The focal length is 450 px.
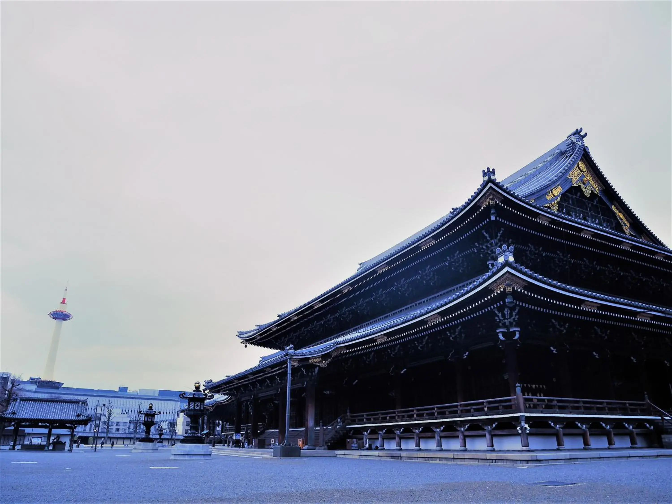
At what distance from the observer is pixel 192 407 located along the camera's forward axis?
25.7 meters

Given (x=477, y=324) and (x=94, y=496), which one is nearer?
(x=94, y=496)

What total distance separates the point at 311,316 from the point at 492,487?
84.6 ft

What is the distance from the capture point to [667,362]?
20.6 meters

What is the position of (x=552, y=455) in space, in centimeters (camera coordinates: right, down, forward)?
(661, 621, 1371)

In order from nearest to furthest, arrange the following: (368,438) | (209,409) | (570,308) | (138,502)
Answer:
(138,502) → (570,308) → (368,438) → (209,409)

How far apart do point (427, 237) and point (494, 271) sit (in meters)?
6.67

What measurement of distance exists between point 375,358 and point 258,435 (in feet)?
56.3

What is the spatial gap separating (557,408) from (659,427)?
18.0ft

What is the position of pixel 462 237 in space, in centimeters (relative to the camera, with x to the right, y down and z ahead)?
(580, -68, 2055)

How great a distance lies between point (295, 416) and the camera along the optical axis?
102ft

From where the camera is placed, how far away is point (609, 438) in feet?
55.9

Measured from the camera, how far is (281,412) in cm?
2888

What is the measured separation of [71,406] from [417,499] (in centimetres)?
4639

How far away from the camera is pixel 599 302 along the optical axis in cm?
1645

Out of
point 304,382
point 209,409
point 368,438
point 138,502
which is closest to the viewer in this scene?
point 138,502

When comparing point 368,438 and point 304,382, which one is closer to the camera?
point 368,438

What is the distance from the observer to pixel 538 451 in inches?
576

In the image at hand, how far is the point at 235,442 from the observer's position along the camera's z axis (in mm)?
35125

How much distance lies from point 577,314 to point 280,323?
23.0 m

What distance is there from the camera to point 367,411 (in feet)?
82.8

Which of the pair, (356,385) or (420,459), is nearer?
(420,459)

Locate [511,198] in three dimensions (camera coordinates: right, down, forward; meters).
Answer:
(6.93, -2.10, 17.77)
